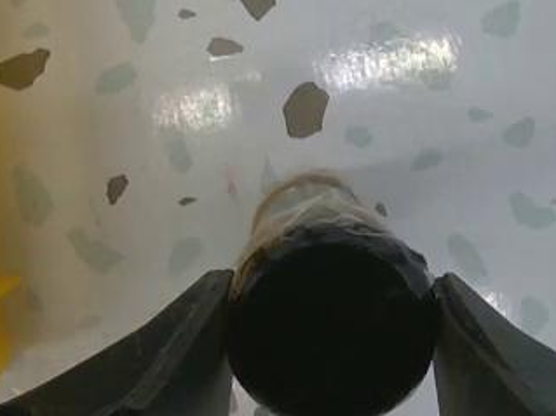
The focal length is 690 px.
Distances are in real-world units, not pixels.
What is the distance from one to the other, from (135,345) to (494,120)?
0.538 feet

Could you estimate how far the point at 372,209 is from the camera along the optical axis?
0.231m

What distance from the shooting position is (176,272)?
9.24 inches

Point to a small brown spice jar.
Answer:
(330,319)

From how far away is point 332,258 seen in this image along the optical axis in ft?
0.416

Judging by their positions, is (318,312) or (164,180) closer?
(318,312)

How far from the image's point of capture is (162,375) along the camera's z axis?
9.0 cm

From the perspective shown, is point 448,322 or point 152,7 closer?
point 448,322

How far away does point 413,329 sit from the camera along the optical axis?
0.420 feet

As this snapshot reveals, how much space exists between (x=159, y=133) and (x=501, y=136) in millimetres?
114

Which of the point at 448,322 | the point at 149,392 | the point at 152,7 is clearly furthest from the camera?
the point at 152,7

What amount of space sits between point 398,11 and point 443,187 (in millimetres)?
61

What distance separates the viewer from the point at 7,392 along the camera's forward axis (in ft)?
0.789

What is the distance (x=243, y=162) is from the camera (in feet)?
0.752

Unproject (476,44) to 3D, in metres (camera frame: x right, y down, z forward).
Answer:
(0.066, -0.055, 0.223)

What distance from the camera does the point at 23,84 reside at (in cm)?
22.6

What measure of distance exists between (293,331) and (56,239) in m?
0.130

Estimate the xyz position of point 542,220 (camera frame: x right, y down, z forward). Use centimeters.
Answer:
(9.2, 0.4, 23.2)
